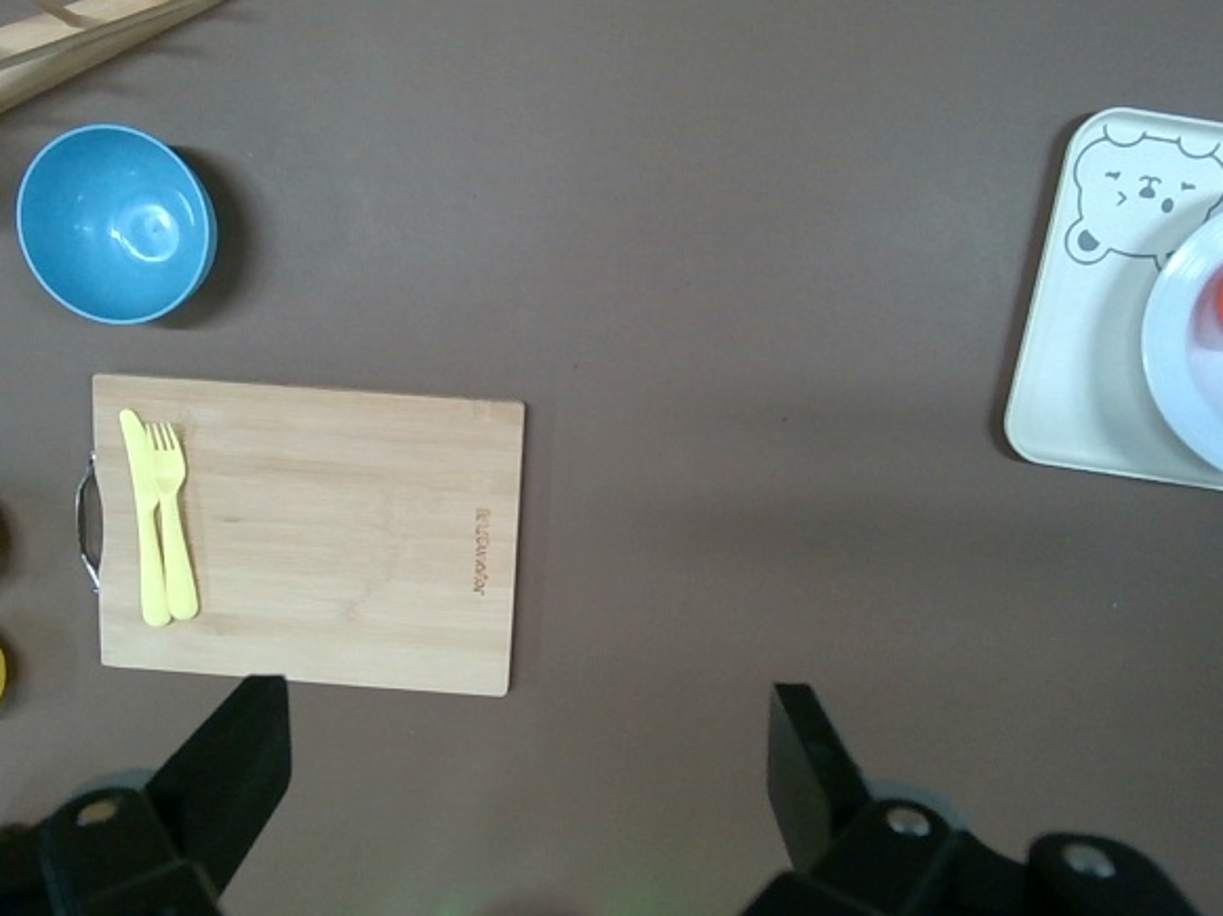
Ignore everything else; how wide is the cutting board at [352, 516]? Best guess: 12.8 inches.
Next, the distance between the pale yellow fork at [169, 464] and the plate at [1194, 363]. 31.1 inches
